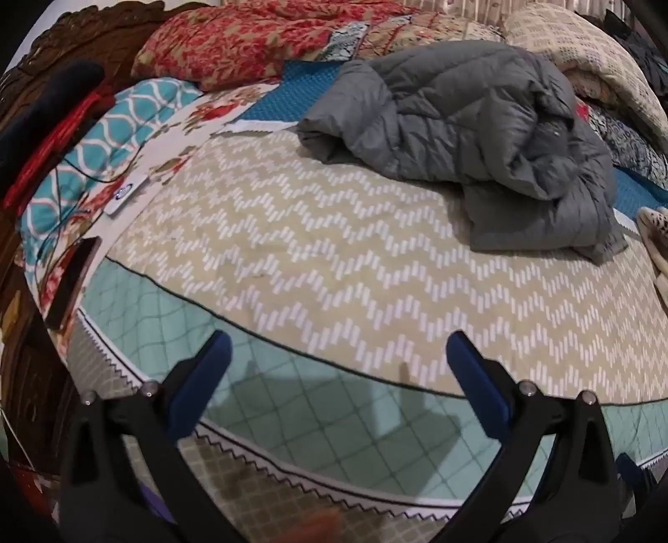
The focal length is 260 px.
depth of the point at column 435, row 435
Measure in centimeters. about 12.7 cm
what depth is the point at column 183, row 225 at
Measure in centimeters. about 26.5 cm
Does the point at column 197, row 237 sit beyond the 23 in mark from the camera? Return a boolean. false
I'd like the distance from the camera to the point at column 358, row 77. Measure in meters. about 0.255 m
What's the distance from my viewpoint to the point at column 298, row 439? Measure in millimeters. about 132 mm
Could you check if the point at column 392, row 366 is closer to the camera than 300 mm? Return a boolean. true
